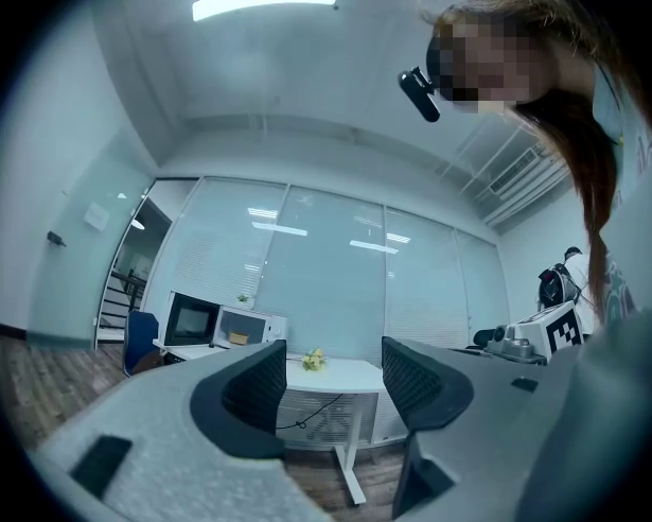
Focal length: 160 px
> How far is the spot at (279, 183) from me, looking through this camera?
~1.58 meters
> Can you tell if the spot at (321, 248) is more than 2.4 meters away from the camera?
no
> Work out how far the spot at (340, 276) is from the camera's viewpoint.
~1.32 meters
